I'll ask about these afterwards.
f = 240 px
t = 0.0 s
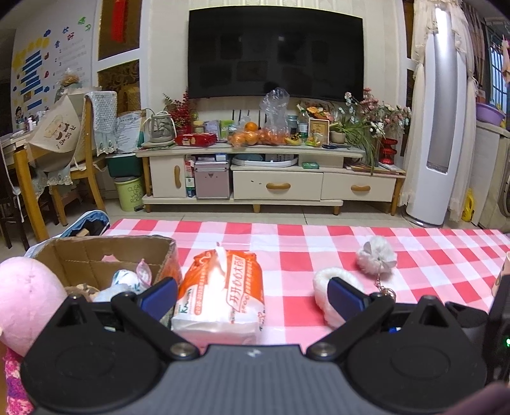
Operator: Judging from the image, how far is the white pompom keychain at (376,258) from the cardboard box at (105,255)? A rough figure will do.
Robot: about 373 mm
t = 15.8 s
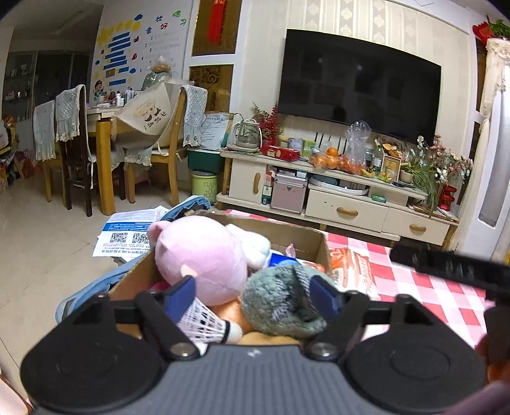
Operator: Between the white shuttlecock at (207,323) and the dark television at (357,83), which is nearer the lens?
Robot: the white shuttlecock
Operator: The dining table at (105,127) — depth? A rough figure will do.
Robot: about 1148 mm
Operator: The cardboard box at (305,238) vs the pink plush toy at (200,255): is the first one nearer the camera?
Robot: no
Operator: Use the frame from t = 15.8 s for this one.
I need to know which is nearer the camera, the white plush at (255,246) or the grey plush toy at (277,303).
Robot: the grey plush toy
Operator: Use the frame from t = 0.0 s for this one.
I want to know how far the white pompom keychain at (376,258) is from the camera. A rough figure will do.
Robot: about 313 mm
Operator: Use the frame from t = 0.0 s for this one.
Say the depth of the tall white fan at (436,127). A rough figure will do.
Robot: about 1029 mm
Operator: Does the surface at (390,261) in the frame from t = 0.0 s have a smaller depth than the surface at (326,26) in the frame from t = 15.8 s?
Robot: yes
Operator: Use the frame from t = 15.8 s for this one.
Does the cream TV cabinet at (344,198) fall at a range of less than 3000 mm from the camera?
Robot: yes
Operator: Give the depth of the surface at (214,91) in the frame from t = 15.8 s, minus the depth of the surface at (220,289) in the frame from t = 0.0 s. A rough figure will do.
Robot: 1363 mm
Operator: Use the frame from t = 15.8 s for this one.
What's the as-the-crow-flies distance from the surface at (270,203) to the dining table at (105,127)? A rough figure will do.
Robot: about 1150 mm
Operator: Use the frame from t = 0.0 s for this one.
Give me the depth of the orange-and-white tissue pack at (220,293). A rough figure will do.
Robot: about 216 mm
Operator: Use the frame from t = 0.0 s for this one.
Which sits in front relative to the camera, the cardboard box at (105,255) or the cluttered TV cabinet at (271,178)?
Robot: the cardboard box
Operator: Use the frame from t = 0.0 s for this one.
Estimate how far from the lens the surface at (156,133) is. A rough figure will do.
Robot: about 1315 mm
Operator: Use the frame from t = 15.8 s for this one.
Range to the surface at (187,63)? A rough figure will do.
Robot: about 1529 mm
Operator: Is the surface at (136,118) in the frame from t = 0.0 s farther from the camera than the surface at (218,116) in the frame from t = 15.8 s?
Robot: no
